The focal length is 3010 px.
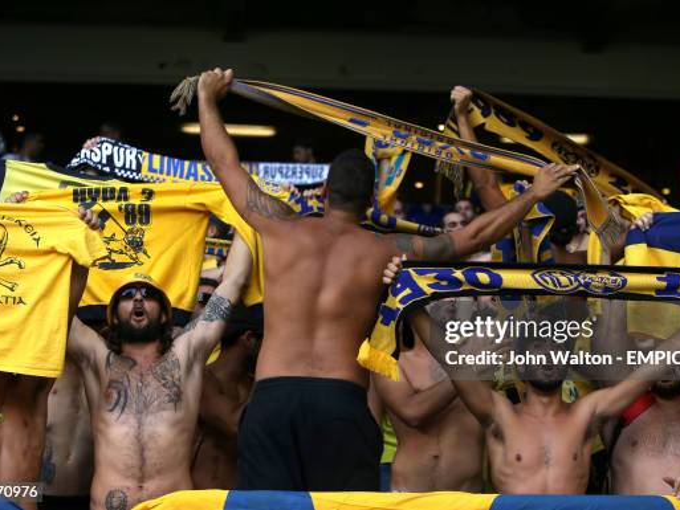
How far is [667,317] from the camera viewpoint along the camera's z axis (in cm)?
1412

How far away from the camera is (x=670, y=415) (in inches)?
567

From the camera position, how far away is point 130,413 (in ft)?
47.7

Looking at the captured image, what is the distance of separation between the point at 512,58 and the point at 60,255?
15.3m

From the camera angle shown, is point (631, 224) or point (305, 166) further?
point (305, 166)

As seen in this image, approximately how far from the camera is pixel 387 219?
51.9 ft

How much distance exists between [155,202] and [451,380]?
2.12 m

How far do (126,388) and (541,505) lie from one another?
126 inches

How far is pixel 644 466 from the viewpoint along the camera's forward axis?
14180 millimetres

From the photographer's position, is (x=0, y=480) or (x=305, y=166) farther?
(x=305, y=166)

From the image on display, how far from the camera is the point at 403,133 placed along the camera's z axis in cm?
1474

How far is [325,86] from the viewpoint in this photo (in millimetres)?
28595

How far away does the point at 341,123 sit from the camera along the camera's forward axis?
14508mm

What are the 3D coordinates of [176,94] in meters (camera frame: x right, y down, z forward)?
(-0.75, -0.73, 13.75)

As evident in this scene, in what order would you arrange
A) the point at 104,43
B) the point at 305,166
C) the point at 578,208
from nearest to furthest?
the point at 578,208
the point at 305,166
the point at 104,43

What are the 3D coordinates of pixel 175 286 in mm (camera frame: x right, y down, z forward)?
(-860, 166, 15724)

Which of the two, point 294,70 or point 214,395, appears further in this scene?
point 294,70

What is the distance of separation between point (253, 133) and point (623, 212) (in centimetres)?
1585

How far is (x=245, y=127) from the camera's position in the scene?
3094cm

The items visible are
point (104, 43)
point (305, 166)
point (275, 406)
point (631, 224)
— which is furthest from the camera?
point (104, 43)

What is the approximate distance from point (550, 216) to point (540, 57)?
12.4 m

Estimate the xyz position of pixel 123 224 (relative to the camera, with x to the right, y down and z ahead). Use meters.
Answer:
(-1.13, -0.16, 15.79)

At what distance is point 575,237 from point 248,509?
6783mm
